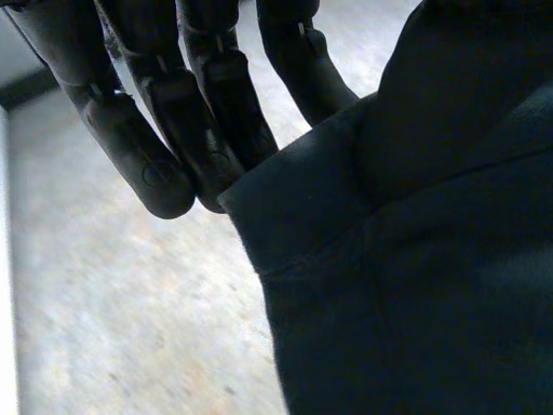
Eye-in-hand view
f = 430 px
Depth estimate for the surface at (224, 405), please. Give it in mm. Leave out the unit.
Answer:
540
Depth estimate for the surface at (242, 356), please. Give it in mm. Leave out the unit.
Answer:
575
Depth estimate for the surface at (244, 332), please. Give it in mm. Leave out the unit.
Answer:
596
